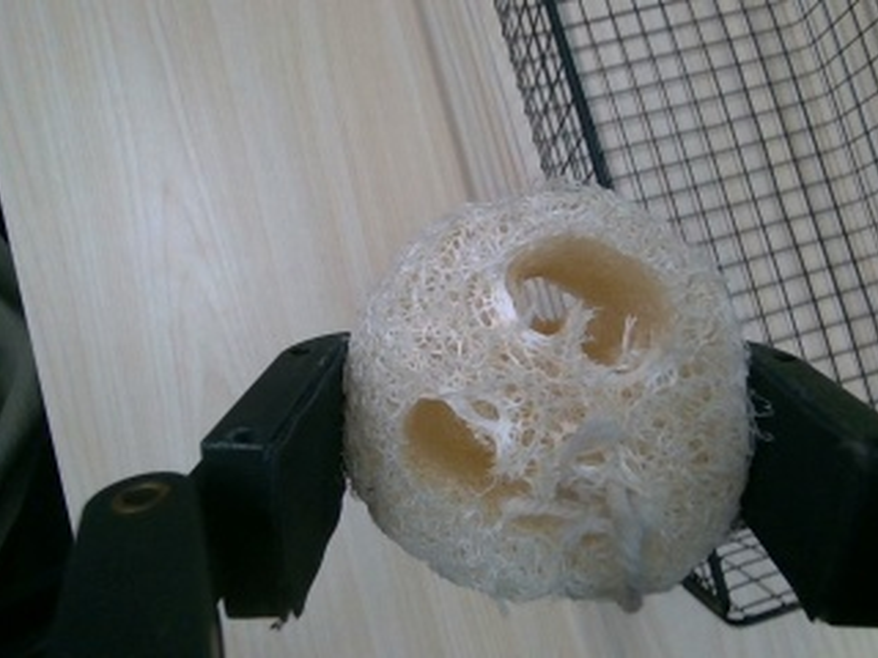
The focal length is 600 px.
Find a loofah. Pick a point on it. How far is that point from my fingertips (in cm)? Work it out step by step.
Where the fingertips would meet: at (520, 363), depth ≈ 11.2 cm
Loofah: at (550, 442), depth ≈ 6.9 cm
Forward = object depth - fingertip depth = 6.9 - 11.2 = -4.3 cm
Right of the fingertips ≈ 0.0 cm
Down from the fingertips ≈ 0.7 cm
Total distance = √(forward² + right² + down²) = √((-4.3)² + 0.0² + 0.7²) = 4.4 cm
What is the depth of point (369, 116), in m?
0.269
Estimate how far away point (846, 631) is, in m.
0.259
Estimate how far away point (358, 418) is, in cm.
8.0
